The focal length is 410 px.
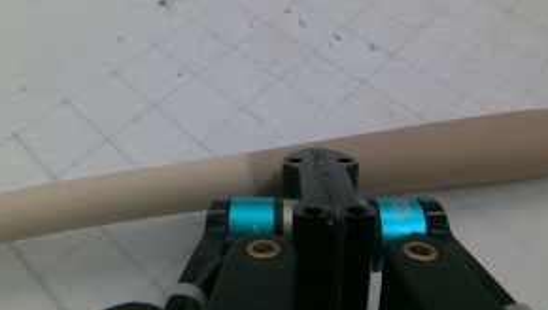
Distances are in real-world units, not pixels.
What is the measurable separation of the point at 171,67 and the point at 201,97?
0.064 ft

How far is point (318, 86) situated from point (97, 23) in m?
0.094

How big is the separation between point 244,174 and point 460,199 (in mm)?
69

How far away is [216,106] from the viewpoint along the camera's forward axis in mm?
144

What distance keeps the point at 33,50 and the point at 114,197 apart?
9.7cm

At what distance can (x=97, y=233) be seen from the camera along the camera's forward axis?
0.382 feet

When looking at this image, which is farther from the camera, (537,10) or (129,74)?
(537,10)

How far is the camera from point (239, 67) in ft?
0.509

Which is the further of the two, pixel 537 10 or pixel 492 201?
pixel 537 10

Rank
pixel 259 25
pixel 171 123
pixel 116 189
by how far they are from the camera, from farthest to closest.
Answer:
pixel 259 25 → pixel 171 123 → pixel 116 189

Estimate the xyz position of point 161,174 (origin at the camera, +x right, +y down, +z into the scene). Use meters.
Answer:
(-0.027, 0.005, 0.099)

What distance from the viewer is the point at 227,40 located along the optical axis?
16.3 centimetres

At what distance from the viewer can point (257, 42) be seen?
0.163 meters

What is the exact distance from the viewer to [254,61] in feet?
0.515

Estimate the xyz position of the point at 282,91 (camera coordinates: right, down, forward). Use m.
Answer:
(0.003, -0.023, 0.149)

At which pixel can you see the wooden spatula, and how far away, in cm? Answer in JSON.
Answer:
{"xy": [159, 188], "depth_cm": 9.7}

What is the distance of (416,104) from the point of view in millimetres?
147

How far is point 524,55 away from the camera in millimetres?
162
